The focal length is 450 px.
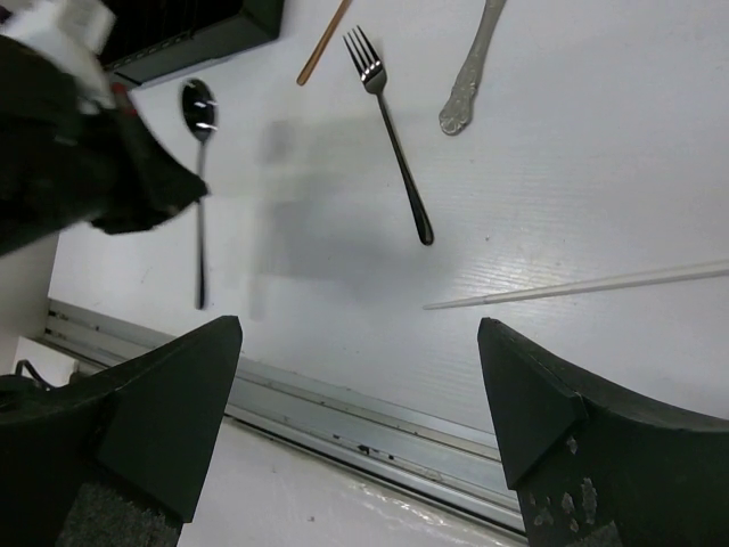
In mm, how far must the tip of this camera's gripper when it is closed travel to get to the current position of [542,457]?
73

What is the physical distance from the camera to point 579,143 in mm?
301

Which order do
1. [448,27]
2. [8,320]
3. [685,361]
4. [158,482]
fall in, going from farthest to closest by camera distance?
[8,320], [448,27], [685,361], [158,482]

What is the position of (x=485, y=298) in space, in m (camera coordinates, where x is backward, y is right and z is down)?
(-0.321, 0.080, 0.020)

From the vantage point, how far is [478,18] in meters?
0.35

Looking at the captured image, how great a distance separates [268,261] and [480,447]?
25.8 centimetres

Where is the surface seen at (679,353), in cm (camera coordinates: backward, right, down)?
(-25.6, 17.7, 4.8)

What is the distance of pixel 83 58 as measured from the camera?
0.21m

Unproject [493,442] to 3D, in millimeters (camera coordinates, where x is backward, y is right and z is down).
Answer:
(-312, 83, 121)

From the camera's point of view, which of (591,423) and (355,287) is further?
(355,287)

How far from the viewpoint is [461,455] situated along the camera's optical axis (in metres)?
0.33

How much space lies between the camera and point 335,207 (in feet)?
1.33

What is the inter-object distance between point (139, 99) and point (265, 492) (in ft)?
1.79

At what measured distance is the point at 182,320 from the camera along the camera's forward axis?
0.51 m

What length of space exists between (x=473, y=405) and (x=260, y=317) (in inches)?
8.89

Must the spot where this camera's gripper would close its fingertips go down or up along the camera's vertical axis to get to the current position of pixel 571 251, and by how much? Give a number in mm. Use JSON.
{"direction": "up", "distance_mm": 32}

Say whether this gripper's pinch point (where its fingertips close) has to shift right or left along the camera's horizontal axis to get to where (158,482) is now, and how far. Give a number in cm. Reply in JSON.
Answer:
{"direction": "left", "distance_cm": 4.0}

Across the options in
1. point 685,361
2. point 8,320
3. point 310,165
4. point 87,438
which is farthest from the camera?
point 8,320

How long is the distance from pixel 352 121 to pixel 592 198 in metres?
0.22

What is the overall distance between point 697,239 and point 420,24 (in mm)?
274

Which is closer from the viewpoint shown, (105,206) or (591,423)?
(591,423)

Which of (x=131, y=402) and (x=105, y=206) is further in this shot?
(x=105, y=206)

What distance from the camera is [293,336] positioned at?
41.5 centimetres

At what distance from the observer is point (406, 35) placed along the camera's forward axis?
389mm

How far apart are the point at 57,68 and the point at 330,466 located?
32.6cm

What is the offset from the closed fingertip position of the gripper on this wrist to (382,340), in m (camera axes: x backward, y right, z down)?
(-0.214, 0.012, 0.037)

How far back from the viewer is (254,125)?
19.00 inches
